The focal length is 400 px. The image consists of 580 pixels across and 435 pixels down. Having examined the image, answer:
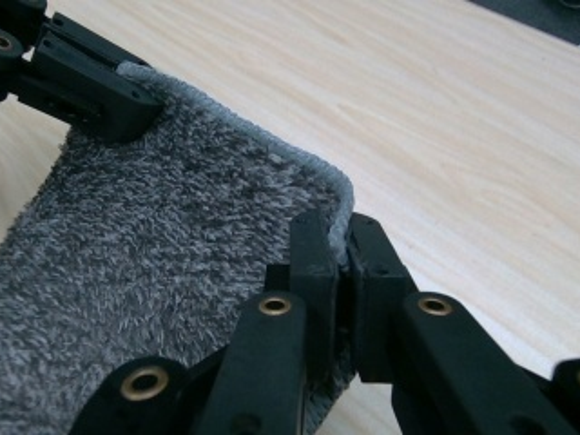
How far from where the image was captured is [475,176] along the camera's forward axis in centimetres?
21.8

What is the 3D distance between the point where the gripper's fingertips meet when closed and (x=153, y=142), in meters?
0.066

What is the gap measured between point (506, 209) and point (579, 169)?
0.192 ft

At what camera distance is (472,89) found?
258 mm

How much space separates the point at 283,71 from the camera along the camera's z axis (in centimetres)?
26.5

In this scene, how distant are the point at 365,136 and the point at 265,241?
0.149 meters

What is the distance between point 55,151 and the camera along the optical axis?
226 millimetres

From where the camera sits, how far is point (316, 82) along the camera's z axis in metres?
0.260

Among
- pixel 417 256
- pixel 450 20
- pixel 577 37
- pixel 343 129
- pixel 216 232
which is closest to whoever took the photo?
pixel 216 232

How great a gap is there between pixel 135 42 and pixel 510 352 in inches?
11.77

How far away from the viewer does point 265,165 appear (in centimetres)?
10.8

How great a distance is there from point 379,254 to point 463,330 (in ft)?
0.078

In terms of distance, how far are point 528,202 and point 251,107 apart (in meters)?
0.168

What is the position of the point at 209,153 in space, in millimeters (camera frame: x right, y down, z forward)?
(-24, -19, 117)

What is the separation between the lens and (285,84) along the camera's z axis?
10.18 inches

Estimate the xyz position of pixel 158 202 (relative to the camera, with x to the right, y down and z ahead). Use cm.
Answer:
(-4.2, -0.5, 12.6)

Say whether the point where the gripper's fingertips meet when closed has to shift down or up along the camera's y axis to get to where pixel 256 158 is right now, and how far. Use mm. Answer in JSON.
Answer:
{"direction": "up", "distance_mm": 23}

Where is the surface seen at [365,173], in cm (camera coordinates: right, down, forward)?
(4.2, -2.5, 21.9)

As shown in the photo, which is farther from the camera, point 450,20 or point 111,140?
point 450,20

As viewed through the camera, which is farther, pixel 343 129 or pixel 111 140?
pixel 343 129

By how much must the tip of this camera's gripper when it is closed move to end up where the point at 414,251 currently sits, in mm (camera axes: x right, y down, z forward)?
(50, 10, 80)

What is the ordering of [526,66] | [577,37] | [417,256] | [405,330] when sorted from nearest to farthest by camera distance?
1. [405,330]
2. [417,256]
3. [526,66]
4. [577,37]

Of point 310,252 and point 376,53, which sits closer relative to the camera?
point 310,252

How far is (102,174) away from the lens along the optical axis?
5.22 inches

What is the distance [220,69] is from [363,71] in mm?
97

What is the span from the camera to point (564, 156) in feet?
0.747

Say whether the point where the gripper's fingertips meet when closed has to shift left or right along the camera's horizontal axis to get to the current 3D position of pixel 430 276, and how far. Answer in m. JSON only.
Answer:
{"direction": "right", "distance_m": 0.056}
